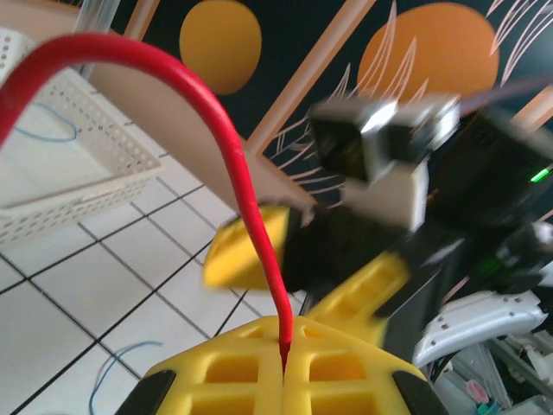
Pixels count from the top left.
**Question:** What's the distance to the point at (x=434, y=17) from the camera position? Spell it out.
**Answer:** Fifty-six centimetres.

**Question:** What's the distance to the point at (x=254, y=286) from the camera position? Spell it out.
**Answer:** Twenty centimetres.

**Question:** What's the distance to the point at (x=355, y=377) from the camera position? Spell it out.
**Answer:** Seven centimetres.

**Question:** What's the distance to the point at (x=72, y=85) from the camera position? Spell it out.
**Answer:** Fifty-four centimetres.

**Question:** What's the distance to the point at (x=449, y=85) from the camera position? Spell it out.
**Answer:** Fifty-nine centimetres.

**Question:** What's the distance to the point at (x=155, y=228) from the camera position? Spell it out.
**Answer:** Fifty-three centimetres.

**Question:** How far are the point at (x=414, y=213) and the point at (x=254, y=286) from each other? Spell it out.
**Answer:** Ten centimetres.

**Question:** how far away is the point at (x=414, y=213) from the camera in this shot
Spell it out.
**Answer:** Eighteen centimetres.

